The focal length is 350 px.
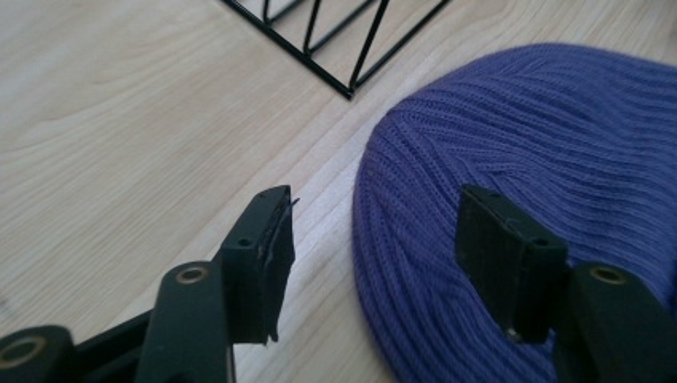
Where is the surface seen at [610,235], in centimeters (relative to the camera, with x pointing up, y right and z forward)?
(-1.9, 12.1, 15.3)

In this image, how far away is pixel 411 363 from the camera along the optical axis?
0.140 meters

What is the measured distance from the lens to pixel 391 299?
0.147 meters

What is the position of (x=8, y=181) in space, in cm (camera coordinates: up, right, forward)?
(0.5, -16.0, 16.7)

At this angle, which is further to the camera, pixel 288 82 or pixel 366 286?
pixel 288 82

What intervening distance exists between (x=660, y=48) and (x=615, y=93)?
0.059m

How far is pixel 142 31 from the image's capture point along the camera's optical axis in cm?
19.4

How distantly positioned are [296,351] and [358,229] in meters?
0.058

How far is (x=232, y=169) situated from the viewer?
0.555 ft

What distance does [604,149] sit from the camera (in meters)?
0.163

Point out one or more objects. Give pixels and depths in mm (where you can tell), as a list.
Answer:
- wire rack (344,48)
- beanie (529,138): 165 mm

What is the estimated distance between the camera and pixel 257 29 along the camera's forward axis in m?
0.195

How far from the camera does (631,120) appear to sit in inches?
6.52

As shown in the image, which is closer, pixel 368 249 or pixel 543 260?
pixel 543 260

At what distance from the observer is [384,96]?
18.2cm

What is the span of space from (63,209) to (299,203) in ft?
0.368

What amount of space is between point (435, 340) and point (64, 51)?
0.240m

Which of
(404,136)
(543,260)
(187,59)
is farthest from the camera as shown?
(187,59)
